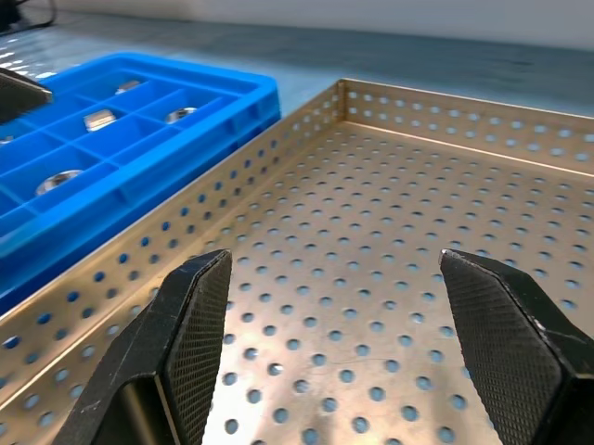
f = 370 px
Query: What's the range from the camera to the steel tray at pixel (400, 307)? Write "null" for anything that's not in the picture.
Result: 19.2cm.
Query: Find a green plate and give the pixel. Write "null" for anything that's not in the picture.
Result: null
